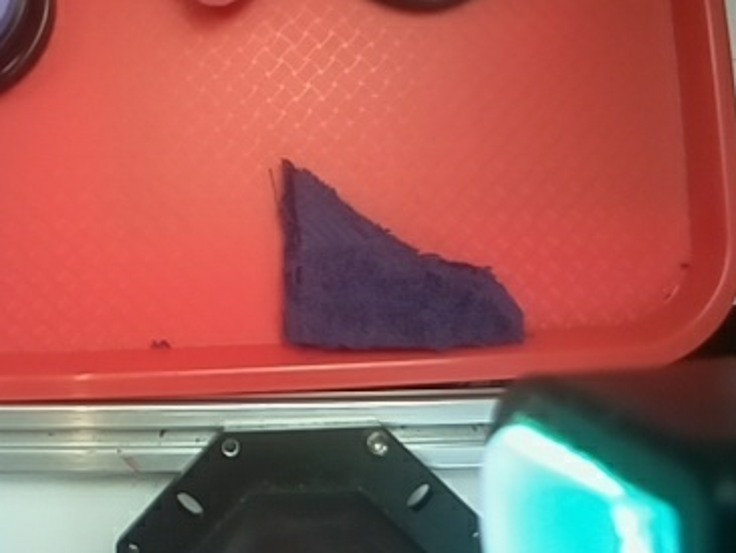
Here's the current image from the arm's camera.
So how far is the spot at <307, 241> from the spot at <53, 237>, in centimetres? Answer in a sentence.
Going straight from the spot at <307, 241> to the spot at <53, 237> covers 11.0 centimetres.
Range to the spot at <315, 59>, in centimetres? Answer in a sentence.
The depth of the spot at <315, 59> is 28.9 centimetres.
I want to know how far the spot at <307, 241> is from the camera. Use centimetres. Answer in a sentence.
The camera sees the spot at <307, 241> at a depth of 28.2 centimetres.
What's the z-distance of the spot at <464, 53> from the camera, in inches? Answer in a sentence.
The camera is separated from the spot at <464, 53> by 11.9 inches.
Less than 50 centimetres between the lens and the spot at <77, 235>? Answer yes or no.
Yes
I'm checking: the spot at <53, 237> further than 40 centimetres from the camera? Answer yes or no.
No
